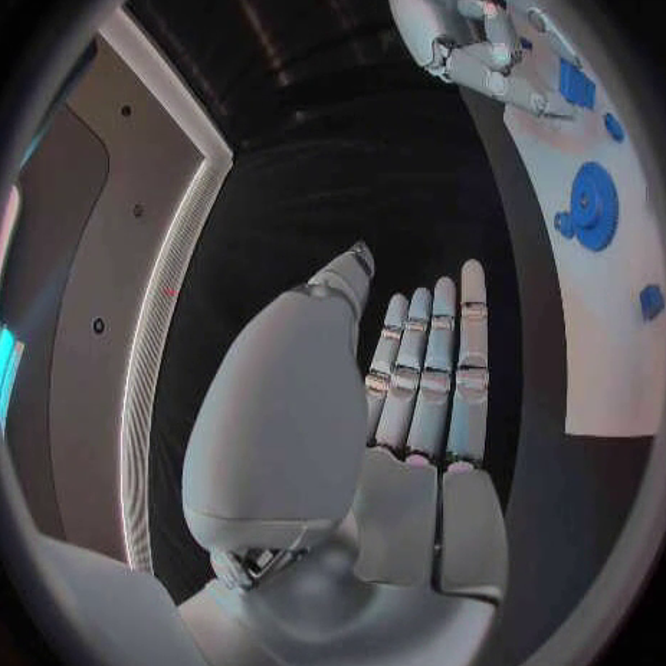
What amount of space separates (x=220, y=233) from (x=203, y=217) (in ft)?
1.134

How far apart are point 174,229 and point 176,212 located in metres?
0.096

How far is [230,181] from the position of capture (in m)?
1.155

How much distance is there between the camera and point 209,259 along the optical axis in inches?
37.73

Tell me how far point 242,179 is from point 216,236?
40.1cm

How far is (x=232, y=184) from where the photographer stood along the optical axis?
3.702 feet

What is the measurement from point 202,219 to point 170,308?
553 mm

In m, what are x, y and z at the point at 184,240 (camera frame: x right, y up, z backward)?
(-0.993, 0.493, -1.018)

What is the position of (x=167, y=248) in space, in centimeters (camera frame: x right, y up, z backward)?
(-105.7, 43.3, -92.5)

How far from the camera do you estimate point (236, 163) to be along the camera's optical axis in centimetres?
121.9

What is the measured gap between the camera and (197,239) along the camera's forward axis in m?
1.098

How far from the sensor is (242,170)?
1.134m

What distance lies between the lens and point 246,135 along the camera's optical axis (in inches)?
44.79

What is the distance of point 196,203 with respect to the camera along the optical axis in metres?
1.053

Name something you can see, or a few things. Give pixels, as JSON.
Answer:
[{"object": "gear", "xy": [594, 204]}]
